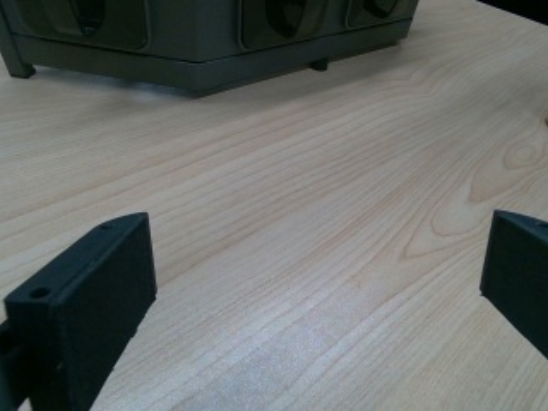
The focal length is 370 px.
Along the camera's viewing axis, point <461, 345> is 16 cm out.
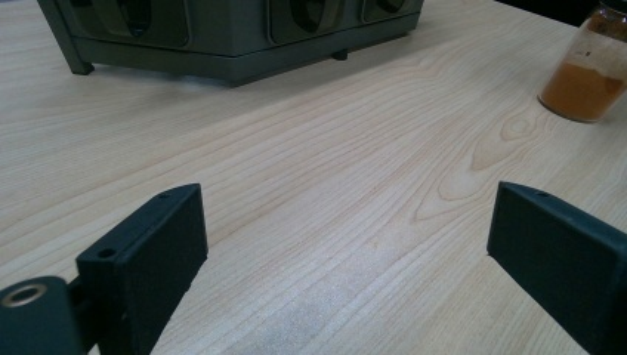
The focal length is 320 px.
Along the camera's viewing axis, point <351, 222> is 18 cm out.
